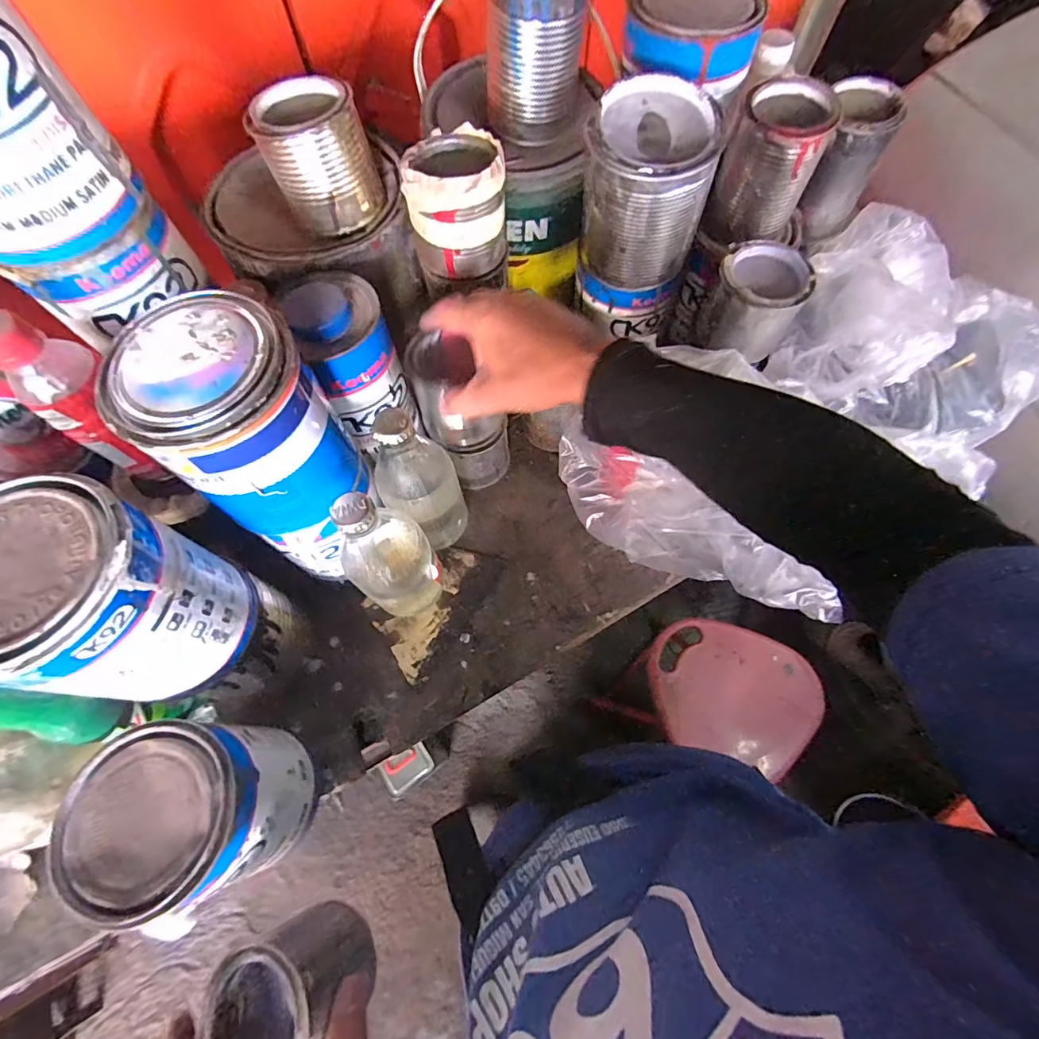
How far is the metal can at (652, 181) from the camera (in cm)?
40.4
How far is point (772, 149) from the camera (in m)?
0.399
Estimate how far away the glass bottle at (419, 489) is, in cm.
40.3
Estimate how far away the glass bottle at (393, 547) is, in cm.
39.1
